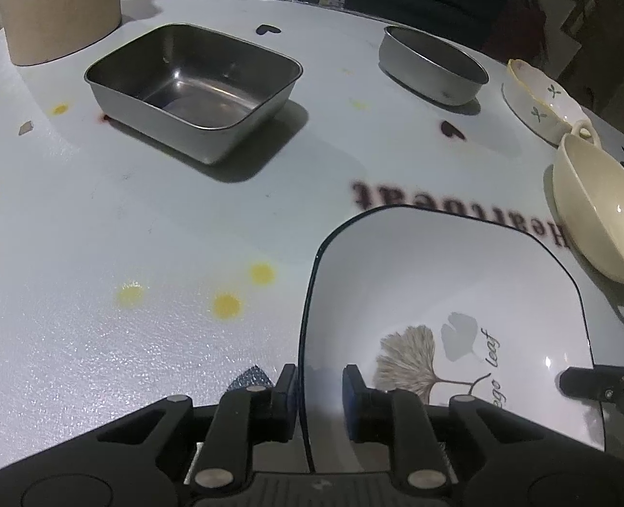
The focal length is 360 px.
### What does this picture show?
A black gripper reaches over a white table holding metal tins, pale bowls and a dark-rimmed square white dish with a leaf design.

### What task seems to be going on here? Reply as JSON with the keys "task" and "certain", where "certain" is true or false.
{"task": "handling or arranging dishes and containers on a table with a gripper", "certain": false}

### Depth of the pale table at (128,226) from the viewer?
19.6 cm

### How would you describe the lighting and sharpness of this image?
Dim and uneven, slightly soft and grainy

